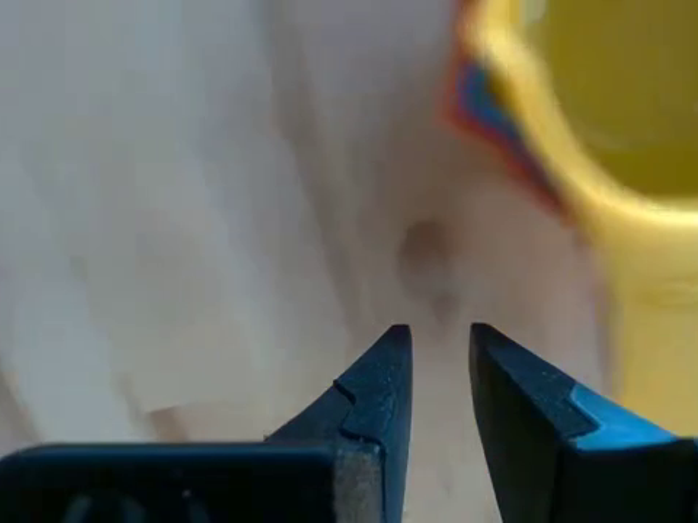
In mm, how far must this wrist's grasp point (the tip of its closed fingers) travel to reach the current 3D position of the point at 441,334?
51

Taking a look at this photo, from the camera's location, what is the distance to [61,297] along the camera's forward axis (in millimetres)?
172

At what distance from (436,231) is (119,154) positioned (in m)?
0.101

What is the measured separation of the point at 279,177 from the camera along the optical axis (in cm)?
14.8

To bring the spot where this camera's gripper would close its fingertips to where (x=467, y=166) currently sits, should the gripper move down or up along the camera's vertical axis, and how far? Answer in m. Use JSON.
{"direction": "up", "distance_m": 0.048}

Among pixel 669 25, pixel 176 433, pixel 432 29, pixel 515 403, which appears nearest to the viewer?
pixel 515 403

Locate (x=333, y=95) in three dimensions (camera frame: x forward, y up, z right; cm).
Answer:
(13.9, 4.8, -0.4)

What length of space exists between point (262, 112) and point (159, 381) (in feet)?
0.338

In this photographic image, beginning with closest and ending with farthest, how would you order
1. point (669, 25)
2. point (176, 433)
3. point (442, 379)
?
point (669, 25), point (442, 379), point (176, 433)

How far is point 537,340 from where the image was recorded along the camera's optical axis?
0.153m

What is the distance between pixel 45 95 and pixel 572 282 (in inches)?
6.77

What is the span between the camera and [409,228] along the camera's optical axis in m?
0.147

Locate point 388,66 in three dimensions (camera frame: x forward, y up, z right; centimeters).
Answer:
(13.4, 5.6, 1.2)

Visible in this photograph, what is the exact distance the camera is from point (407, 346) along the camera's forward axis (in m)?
0.091

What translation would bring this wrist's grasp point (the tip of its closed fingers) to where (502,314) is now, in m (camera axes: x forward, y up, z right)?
(0.044, 0.001, 0.029)

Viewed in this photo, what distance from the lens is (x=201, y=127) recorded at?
14.7cm

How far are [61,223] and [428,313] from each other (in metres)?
0.123

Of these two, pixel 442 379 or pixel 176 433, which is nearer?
pixel 442 379

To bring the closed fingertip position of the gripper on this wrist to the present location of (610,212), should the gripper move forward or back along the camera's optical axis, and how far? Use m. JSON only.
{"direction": "back", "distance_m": 0.025}

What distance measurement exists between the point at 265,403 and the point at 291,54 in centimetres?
11.7

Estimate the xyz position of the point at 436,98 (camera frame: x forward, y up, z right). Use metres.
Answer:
(0.135, 0.047, 0.026)

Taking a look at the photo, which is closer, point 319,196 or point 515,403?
point 515,403

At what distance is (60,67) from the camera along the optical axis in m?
0.147

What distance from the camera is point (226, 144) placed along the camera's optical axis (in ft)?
0.484

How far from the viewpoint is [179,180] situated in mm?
153

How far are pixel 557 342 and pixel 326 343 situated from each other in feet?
0.258

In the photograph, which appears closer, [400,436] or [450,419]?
[400,436]
